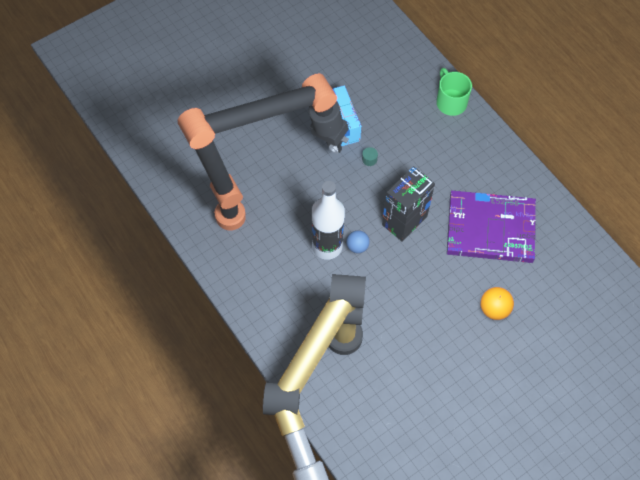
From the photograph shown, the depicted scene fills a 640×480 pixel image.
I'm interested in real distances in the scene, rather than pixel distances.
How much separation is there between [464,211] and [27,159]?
5.284 ft

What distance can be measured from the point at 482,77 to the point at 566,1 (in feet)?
1.569

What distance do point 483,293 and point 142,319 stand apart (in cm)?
117.2

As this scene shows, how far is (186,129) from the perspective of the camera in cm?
200.9

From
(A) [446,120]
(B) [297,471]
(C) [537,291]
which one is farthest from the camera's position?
(A) [446,120]

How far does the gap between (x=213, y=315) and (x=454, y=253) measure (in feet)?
3.119

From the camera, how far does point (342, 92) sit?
8.275ft

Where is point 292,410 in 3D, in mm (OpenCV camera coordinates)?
(-58, 357, 2034)

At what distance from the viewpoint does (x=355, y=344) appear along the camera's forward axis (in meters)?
2.262

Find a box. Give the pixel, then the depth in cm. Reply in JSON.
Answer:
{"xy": [407, 203], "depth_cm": 226.5}

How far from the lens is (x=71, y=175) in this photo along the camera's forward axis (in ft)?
10.682

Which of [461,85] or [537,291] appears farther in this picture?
[461,85]

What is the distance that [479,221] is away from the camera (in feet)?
7.916

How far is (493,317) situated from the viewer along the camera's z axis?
2288mm

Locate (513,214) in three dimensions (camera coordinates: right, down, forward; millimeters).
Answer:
(482, -64, 2422)

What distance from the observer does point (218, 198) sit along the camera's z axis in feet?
7.543

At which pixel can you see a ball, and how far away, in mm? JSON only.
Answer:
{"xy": [358, 241], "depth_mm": 2356}

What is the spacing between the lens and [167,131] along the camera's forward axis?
2554 mm

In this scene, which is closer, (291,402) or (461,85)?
(291,402)
